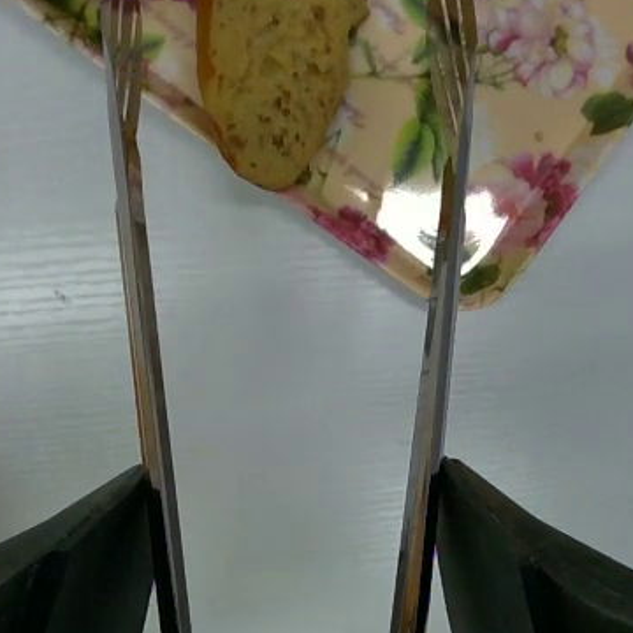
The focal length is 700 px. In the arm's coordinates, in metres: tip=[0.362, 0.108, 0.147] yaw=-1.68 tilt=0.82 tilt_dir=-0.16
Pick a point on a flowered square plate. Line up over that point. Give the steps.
Flowered square plate: at (582, 37)
Spot straight below the gripper: (292, 419)
Gap right in the picture ≈ 0.107 m
Gap up in the picture ≈ 0.140 m
Picture right, in the arm's axes = (cos(yaw), sin(yaw)) = (cos(-1.68), sin(-1.68)) = (-0.109, -0.994)
Picture up, in the arm's axes = (-sin(yaw), cos(yaw)) = (0.994, -0.109)
Move = gap right × picture right + gap up × picture up = 0.107 × (-0.109, -0.994) + 0.140 × (0.994, -0.109) = (0.127, -0.122) m
New position = tip + move = (0.362, 0.108) + (0.127, -0.122) = (0.489, -0.014) m
Length of the move = √(0.127² + (-0.122)²) = 0.176 m
Lined up before the move (within 0.02 m)? 0.176 ≥ 0.02, so no
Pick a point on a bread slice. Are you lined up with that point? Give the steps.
Bread slice: at (276, 20)
Spot straight below the gripper: (292, 419)
Gap right in the picture ≈ -0.004 m
Gap up in the picture ≈ 0.129 m
Picture right, in the arm's axes = (cos(yaw), sin(yaw)) = (cos(-1.68), sin(-1.68)) = (-0.109, -0.994)
Picture up, in the arm's axes = (-sin(yaw), cos(yaw)) = (0.994, -0.109)
Move = gap right × picture right + gap up × picture up = -0.004 × (-0.109, -0.994) + 0.129 × (0.994, -0.109) = (0.129, -0.010) m
New position = tip + move = (0.362, 0.108) + (0.129, -0.010) = (0.491, 0.098) m
Length of the move = √(0.129² + (-0.010)²) = 0.129 m
Lined up (within 0.02 m)? 0.129 ≥ 0.02, so no
